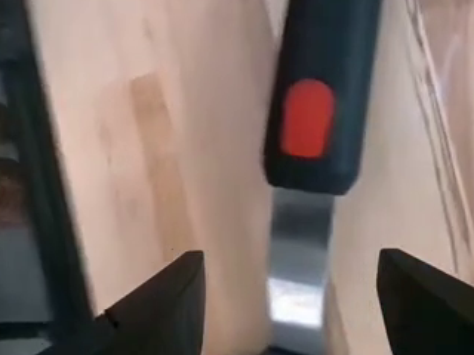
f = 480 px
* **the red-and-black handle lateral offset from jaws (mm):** right: 8
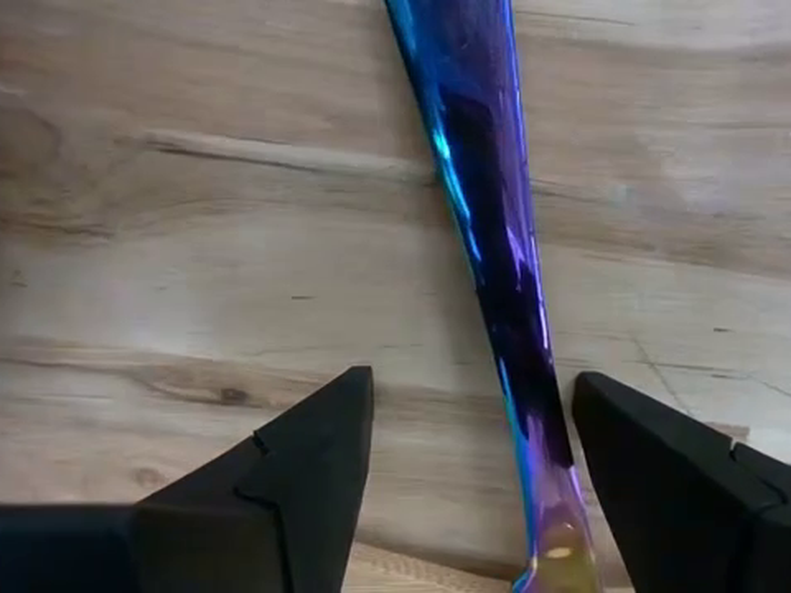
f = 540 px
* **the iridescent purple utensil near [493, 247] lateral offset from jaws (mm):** right: 2
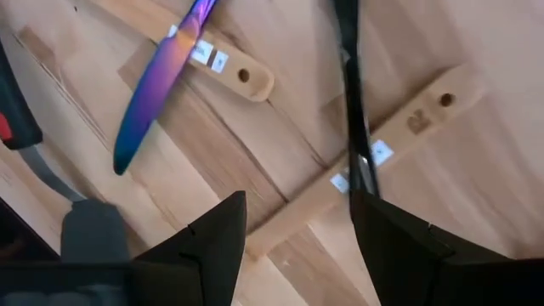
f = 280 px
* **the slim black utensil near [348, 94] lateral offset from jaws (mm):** right: 32
